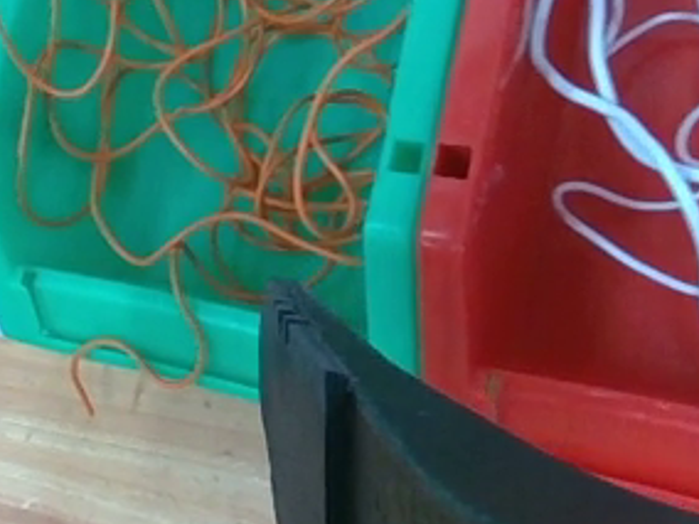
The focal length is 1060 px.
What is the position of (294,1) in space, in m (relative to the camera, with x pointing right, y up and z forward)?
(-0.016, 0.074, 0.297)

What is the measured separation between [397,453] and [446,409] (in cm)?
1.6

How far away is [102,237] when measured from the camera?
0.964 feet

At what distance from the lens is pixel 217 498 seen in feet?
0.98

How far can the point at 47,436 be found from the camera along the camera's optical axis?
1.040 ft

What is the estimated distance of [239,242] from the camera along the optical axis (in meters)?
0.30

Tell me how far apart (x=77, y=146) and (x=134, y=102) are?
0.02 m

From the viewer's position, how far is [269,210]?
299 mm

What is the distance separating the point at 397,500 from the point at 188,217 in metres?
0.23

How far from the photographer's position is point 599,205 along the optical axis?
0.903 ft

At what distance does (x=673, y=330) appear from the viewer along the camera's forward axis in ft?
0.87

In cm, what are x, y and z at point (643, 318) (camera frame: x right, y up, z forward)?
(6.6, -1.2, 26.9)

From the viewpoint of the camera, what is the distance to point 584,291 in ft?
0.89

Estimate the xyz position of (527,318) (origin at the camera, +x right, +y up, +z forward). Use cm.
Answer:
(4.0, -1.3, 26.3)

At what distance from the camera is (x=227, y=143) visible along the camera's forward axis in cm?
30.9

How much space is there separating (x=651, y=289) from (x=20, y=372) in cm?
18.2

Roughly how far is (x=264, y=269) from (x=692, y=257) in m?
0.11

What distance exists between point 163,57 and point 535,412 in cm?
14.1
